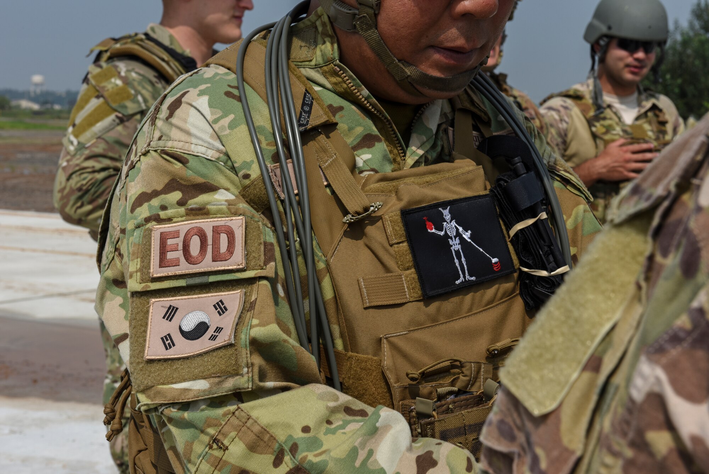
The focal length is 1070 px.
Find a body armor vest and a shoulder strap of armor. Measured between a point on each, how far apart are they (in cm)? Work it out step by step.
Body armor vest: pixel (612, 132), depth ~ 239.4 cm
Shoulder strap of armor: pixel (141, 53), depth ~ 195.5 cm
Difference across the image ~ 97.4 cm
Depth difference = 239.4 - 195.5 = 43.9 cm
Straight-line distance = sqrt(difference across the image**2 + depth difference**2) = sqrt(97.4**2 + 43.9**2) = 106.8 cm
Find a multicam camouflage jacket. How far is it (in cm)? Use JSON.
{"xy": [111, 117], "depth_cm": 187.9}
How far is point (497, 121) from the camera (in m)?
1.422
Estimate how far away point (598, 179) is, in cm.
231.2
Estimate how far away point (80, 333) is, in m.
2.902
